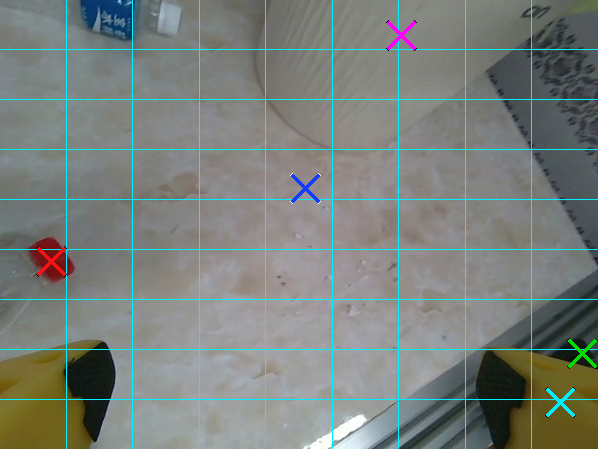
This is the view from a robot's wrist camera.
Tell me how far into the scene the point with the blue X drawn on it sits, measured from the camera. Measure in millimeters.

418 mm

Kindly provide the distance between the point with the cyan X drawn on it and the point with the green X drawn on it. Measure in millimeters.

557 mm

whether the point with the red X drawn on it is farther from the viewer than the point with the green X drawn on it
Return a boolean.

false

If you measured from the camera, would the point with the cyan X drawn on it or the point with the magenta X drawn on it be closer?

the point with the cyan X drawn on it

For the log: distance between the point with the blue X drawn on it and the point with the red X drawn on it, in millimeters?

254 mm

